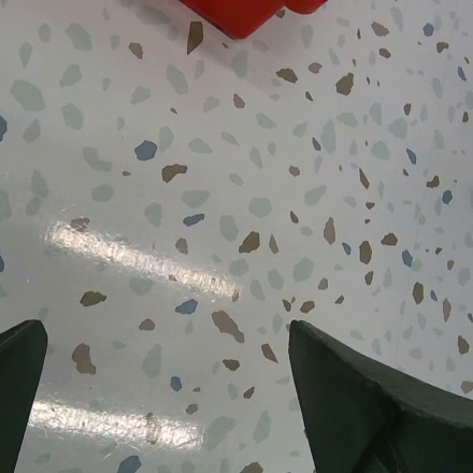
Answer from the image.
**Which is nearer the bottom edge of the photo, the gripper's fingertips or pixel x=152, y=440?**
pixel x=152, y=440

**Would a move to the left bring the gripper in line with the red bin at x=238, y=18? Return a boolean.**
false

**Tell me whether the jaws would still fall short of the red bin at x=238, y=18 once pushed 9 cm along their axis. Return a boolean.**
true

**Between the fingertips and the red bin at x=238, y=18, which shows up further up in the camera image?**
the red bin at x=238, y=18

